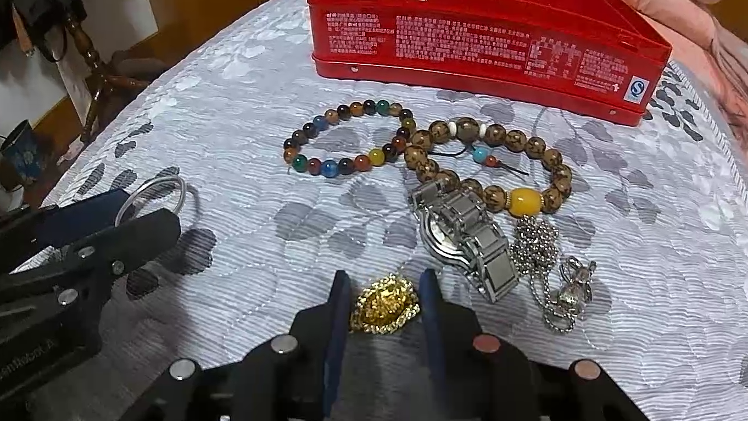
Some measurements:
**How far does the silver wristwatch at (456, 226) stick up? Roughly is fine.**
I'd say 2 centimetres.

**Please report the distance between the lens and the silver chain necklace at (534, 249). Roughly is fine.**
Estimated at 13 centimetres.

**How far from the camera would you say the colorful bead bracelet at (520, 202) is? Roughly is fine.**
Approximately 14 centimetres.

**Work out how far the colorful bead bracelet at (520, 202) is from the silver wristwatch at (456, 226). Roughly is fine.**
About 4 centimetres.

